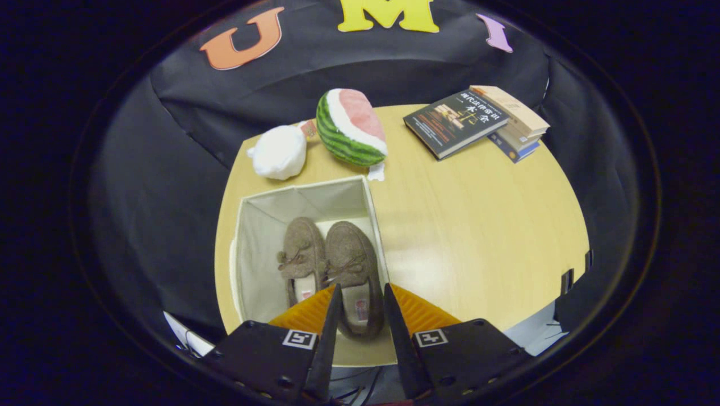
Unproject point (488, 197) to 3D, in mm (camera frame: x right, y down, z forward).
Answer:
(300, -16, 354)

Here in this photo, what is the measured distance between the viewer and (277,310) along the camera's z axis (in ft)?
0.777

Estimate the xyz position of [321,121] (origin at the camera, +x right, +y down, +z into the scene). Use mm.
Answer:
(-88, -209, 365)

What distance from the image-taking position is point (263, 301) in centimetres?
21.8

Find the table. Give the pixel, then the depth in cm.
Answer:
(480, 227), 32.3 cm

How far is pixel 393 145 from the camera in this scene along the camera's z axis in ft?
1.539

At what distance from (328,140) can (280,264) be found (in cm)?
30.3

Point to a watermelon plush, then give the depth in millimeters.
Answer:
(350, 127), 338 millimeters

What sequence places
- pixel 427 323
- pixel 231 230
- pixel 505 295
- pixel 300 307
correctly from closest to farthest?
1. pixel 427 323
2. pixel 300 307
3. pixel 505 295
4. pixel 231 230

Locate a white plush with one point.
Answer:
[279, 152]

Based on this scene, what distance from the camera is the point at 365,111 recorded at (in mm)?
371

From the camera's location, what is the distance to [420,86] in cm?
53.8

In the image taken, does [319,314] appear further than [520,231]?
No

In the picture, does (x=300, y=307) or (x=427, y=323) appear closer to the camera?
(x=427, y=323)

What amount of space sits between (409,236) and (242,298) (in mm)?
316

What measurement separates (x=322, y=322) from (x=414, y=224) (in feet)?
0.982

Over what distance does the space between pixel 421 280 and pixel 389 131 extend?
0.453 metres

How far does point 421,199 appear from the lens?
378 millimetres

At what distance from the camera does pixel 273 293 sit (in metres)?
0.250

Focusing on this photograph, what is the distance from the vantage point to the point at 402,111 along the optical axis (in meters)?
0.545

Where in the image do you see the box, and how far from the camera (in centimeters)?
(248,237), 24.8 centimeters
